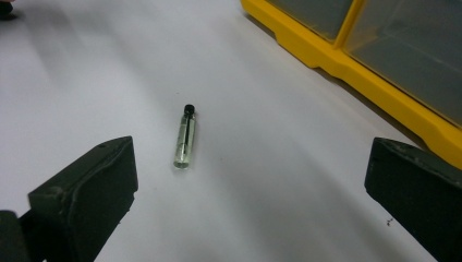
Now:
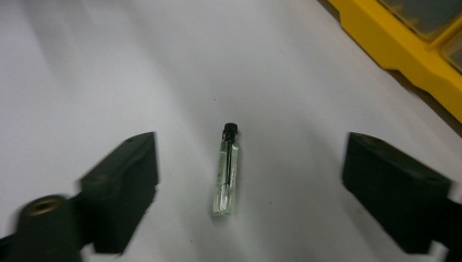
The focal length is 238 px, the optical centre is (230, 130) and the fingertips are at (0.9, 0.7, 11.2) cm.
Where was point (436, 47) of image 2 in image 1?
[339, 46]
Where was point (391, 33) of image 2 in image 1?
[309, 41]
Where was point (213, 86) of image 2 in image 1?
[177, 85]
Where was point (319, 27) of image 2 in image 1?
[261, 44]
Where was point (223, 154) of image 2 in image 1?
[183, 126]
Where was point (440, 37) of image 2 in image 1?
[338, 37]
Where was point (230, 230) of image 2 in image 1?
[188, 179]
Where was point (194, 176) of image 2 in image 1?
[159, 144]
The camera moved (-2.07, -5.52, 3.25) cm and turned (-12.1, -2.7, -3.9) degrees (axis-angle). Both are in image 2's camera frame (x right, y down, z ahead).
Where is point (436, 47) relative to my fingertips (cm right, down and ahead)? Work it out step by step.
In image 1: (339, 46)
Lens distortion: small
Without the rotation = (339, 46) rotated by (12.1, 2.7, 3.9) degrees = (373, -10)
Parallax in x = 373 - 436 = -63 px
Pixels from centre = 373 - 230 = 143 px
Depth = (focal length * move right - pixels from centre * move ahead) / parallax = (238 * (-2.07) - 143 * 3.25) / (-63) = (-492.66 - 464.75) / (-63) = -957.41 / (-63) = 15.2 cm
Right of the camera ≈ 13.3 cm
Down from the camera ≈ -5.4 cm
From the fingertips = (right, down, depth) - fingertips = (13.3, -5.4, 15.2) - (0.9, 0.7, 11.2) = (12.4, -6.1, 4.0) cm
If I closed now, would that point be between the fingertips? no
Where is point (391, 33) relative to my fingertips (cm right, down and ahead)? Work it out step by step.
In image 1: (309, 41)
Lens distortion: small
Without the rotation = (309, 41) rotated by (12.1, 2.7, 3.9) degrees = (340, -18)
Parallax in x = 340 - 391 = -51 px
Pixels from centre = 340 - 230 = 110 px
Depth = (focal length * move right - pixels from centre * move ahead) / parallax = (238 * (-2.07) - 110 * 3.25) / (-51) = (-492.66 - 357.5) / (-51) = -850.16 / (-51) = 16.7 cm
Right of the camera ≈ 11.5 cm
Down from the camera ≈ -6.9 cm
From the fingertips = (right, down, depth) - fingertips = (11.5, -6.9, 16.7) - (0.9, 0.7, 11.2) = (10.6, -7.6, 5.5) cm
If I closed now, would that point be between the fingertips? no
